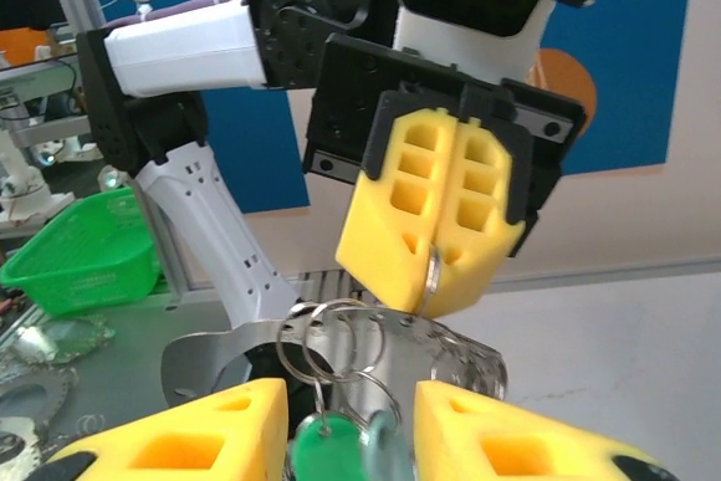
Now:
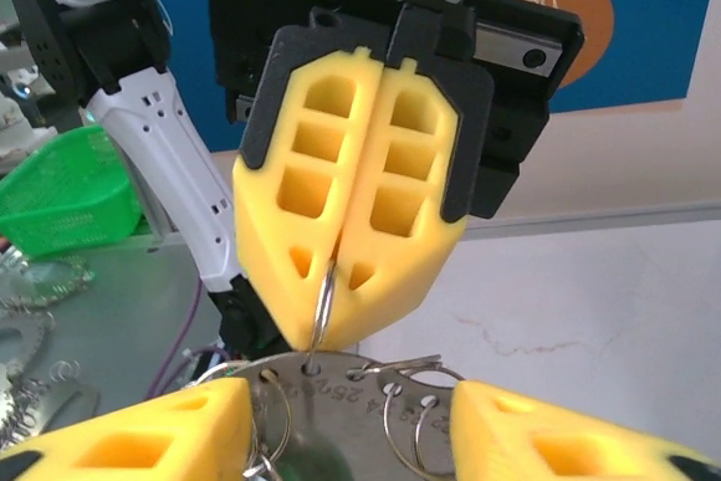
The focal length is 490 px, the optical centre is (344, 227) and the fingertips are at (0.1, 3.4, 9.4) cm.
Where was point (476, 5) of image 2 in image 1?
[511, 89]
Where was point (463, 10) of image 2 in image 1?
[505, 90]
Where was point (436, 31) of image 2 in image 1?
[491, 101]
